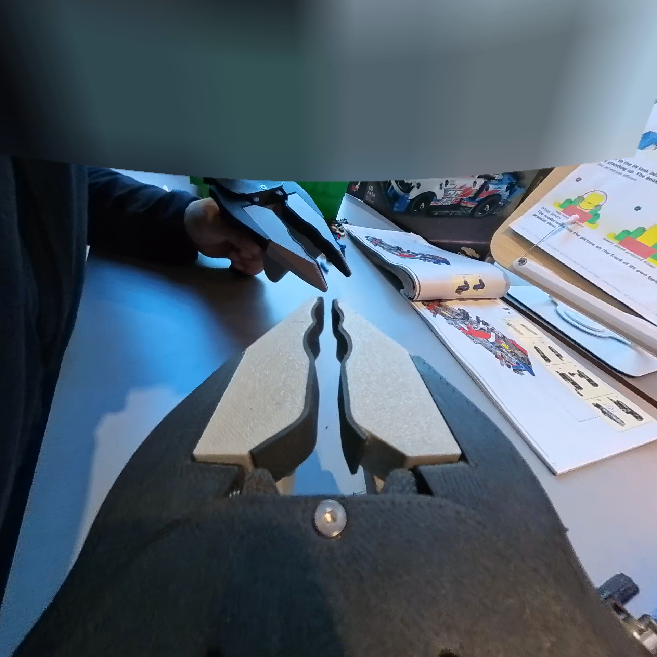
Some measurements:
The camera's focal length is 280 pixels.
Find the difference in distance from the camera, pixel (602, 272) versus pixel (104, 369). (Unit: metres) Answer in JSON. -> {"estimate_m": 0.161}
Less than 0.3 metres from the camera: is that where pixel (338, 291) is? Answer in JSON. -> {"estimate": false}
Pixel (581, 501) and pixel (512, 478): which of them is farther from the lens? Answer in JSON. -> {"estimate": "pixel (581, 501)"}
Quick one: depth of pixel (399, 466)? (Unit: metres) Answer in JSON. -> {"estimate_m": 0.064}
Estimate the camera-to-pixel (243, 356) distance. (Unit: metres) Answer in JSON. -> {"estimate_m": 0.095}
